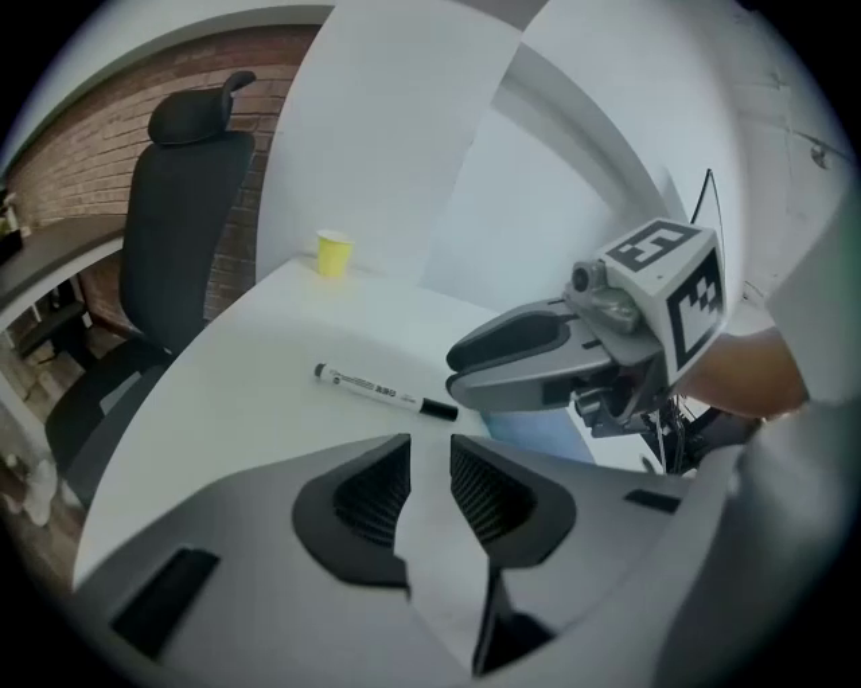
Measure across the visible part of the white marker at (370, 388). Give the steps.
True span ≈ 14.7 cm
Endpoints: (315, 370), (456, 417)
Span in pixels = sqrt((456 - 315)^2 + (417 - 370)^2) = 149 px
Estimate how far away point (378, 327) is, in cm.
29.5
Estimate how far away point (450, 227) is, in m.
0.58
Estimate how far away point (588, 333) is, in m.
0.11
